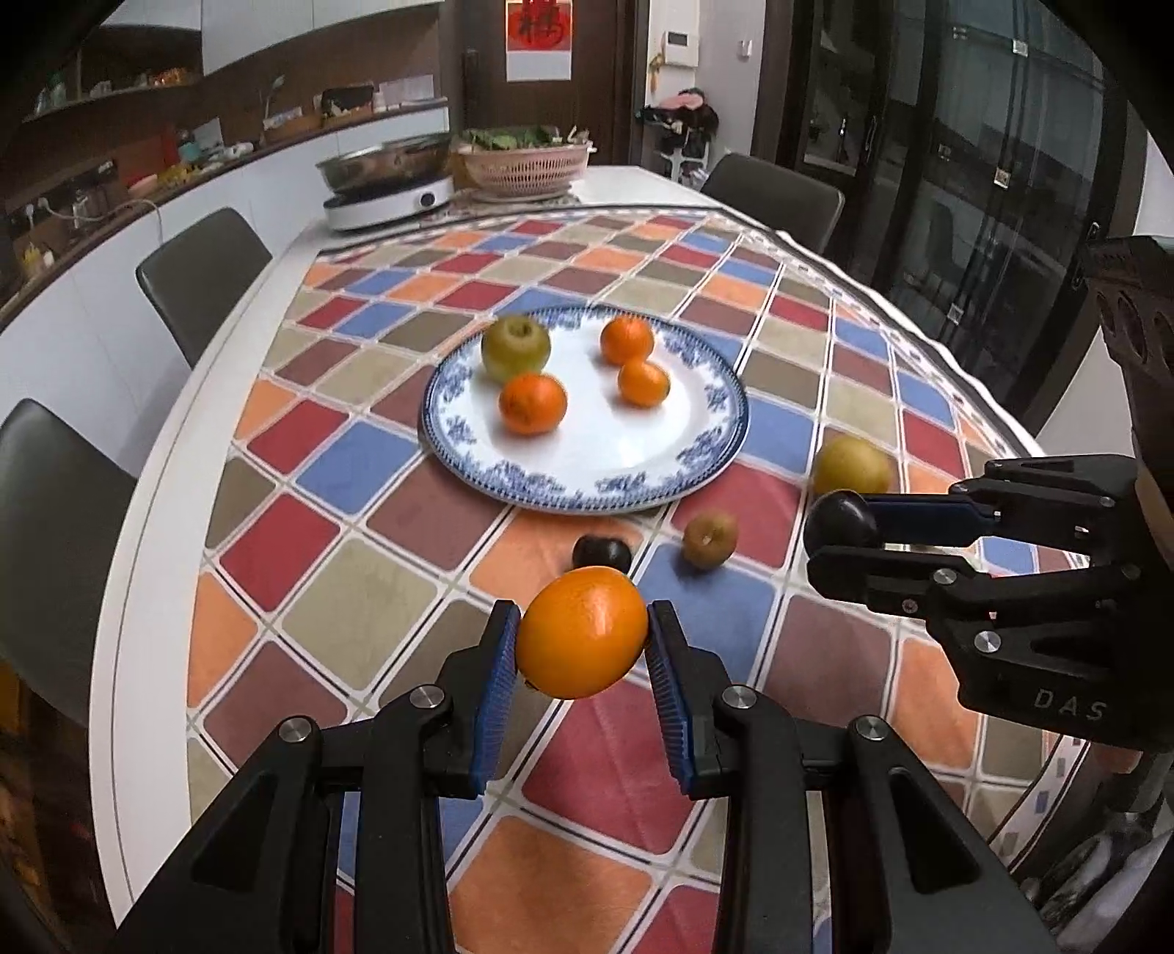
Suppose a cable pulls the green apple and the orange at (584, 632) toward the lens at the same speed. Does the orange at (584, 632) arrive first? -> yes
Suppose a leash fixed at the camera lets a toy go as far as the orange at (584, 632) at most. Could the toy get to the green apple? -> no
